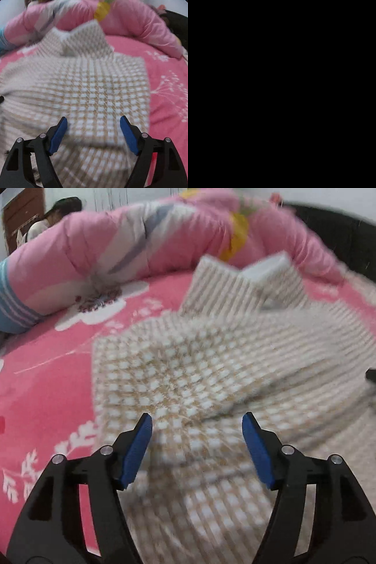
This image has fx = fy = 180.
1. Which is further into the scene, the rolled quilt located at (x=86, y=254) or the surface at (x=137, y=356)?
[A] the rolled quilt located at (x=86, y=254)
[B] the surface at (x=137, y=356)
[A]
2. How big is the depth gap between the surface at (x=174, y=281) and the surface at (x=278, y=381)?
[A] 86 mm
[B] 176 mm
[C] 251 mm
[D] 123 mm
[C]
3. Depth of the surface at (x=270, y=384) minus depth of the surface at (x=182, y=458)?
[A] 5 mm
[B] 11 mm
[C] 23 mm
[C]
